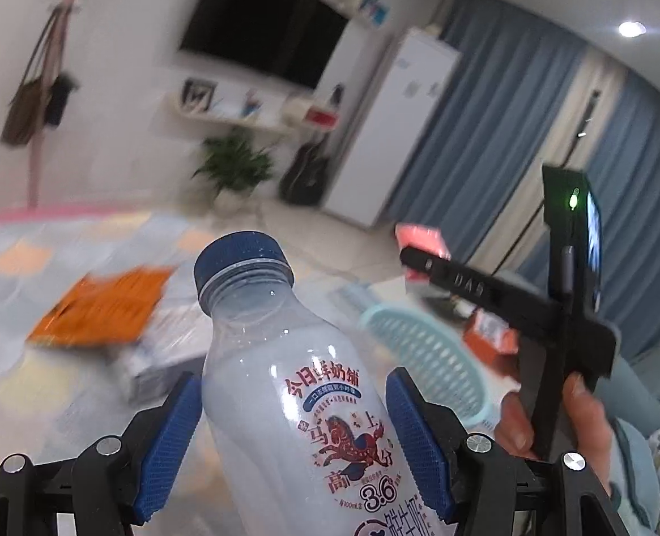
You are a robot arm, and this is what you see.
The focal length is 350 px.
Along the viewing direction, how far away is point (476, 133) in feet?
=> approximately 8.3 ft
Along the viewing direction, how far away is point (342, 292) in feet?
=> approximately 3.6 ft
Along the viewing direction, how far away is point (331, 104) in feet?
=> approximately 8.1 ft
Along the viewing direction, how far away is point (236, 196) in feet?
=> approximately 6.5 ft
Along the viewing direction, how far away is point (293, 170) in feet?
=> approximately 8.4 ft
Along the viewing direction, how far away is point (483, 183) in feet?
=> approximately 8.4 ft
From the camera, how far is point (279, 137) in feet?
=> approximately 7.5 ft
